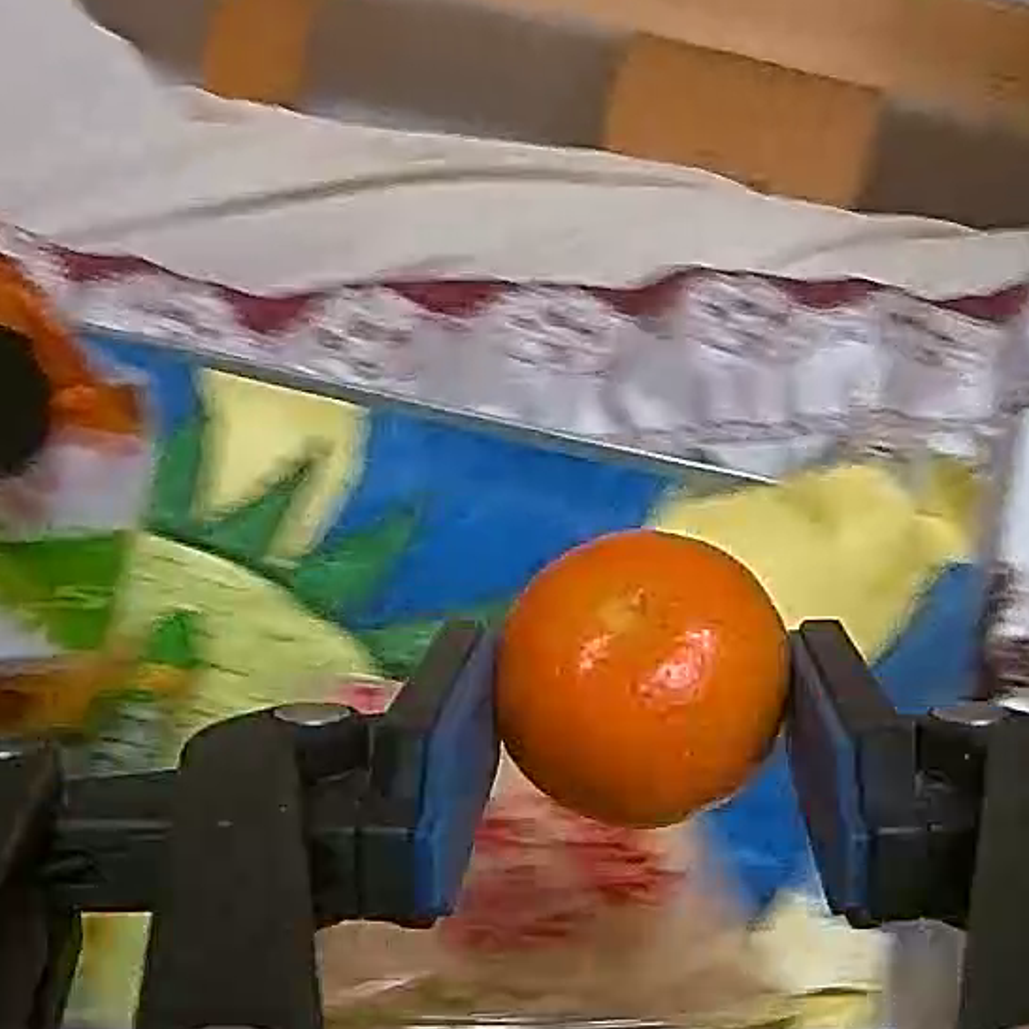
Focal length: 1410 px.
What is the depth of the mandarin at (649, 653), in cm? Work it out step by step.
Real size ≈ 2.9 cm
Endpoints: (602, 820), (683, 535)
Size in pixels = √((683 - 602)² + (820 - 535)²) = 296 px
Depth = focal length · real size / size in pixels = 1410 · 2.9 / 296 = 13.8 cm
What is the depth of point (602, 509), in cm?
41.0
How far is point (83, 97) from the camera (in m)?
0.56
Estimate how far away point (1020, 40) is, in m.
0.62
